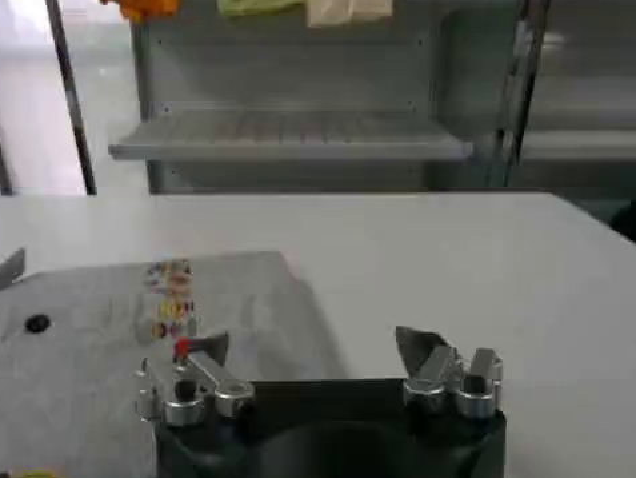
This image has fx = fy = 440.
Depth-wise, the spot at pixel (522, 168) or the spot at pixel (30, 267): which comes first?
the spot at pixel (30, 267)

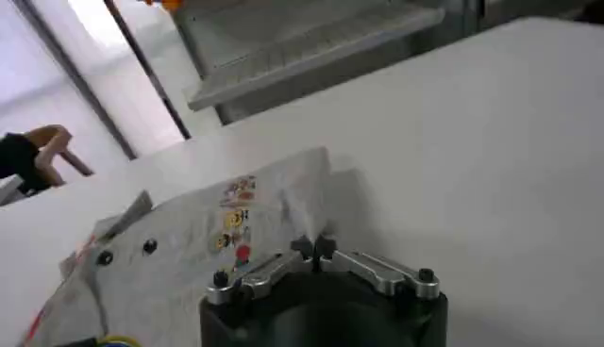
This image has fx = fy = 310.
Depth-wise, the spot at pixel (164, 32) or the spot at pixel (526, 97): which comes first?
the spot at pixel (526, 97)

